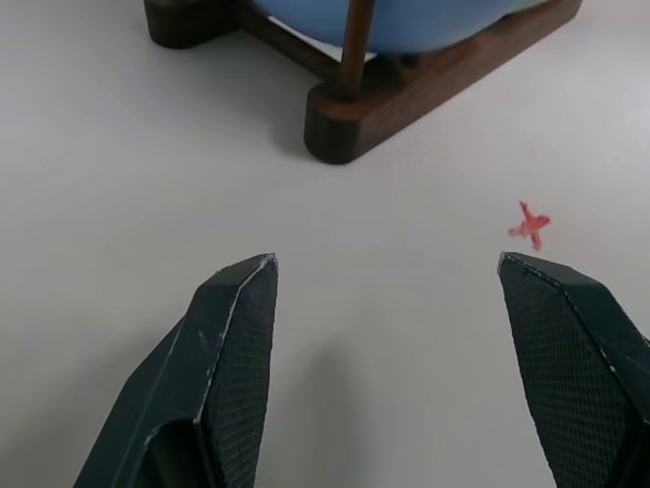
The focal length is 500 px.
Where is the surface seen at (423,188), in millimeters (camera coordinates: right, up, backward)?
(32, 18, -160)

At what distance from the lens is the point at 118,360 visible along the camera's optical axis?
10.9cm

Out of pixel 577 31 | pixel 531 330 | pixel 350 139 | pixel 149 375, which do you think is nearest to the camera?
pixel 149 375

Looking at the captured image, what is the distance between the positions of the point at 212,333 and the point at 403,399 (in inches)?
2.31

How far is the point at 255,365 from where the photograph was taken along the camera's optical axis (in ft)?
0.286

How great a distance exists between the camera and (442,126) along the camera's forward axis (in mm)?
184

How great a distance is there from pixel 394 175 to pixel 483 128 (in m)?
0.049

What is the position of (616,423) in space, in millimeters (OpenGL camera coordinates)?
(37, -23, -61)

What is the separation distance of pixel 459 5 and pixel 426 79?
42mm

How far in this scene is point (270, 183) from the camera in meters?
0.153

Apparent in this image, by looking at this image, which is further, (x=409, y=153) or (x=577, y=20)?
(x=577, y=20)

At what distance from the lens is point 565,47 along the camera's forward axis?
23.3 cm

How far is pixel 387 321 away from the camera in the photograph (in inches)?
4.91

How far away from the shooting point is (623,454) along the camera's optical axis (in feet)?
0.200

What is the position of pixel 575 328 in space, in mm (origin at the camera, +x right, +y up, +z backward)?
(36, -12, -70)

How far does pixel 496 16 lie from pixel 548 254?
0.241 ft

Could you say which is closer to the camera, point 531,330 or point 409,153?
point 531,330

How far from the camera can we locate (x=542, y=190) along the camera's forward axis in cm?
16.7

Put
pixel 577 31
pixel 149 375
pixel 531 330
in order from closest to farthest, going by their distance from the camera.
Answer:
1. pixel 149 375
2. pixel 531 330
3. pixel 577 31

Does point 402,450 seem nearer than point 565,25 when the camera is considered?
Yes

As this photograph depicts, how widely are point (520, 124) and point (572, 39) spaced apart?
0.089 meters

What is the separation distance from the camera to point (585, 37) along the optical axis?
0.793 feet
